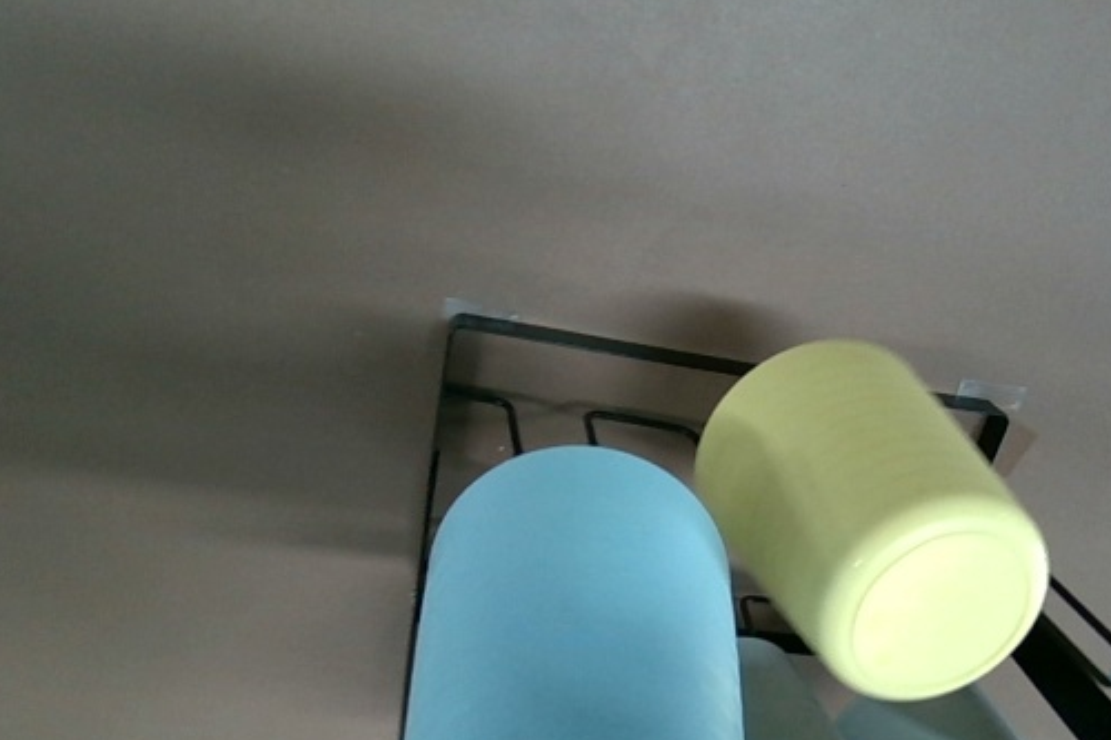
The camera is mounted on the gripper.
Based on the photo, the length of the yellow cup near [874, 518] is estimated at 9.8 cm.
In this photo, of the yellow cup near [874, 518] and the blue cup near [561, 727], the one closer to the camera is the blue cup.
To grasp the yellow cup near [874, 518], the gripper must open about 6.3 cm.
